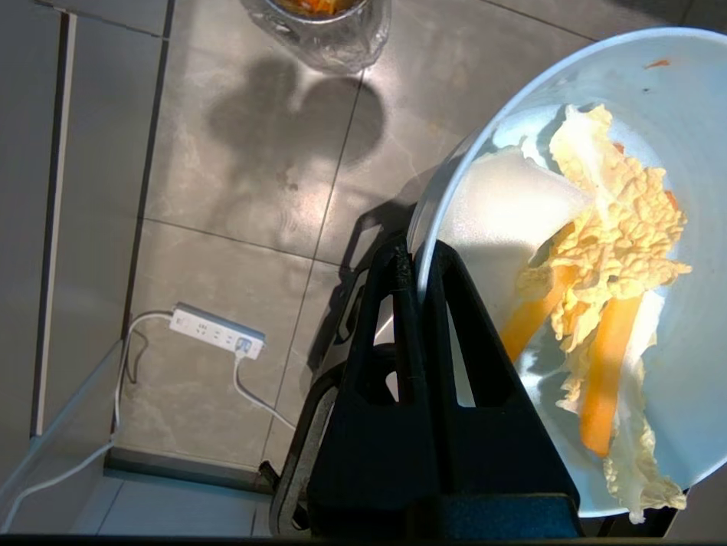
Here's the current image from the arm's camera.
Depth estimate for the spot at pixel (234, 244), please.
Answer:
113 cm.
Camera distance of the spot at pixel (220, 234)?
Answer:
Close to 111 cm.
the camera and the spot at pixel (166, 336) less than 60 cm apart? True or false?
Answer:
false
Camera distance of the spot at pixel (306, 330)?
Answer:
It's roughly 121 cm from the lens.
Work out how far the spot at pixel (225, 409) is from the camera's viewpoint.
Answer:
Approximately 128 cm.
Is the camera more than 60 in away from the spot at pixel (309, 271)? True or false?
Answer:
false
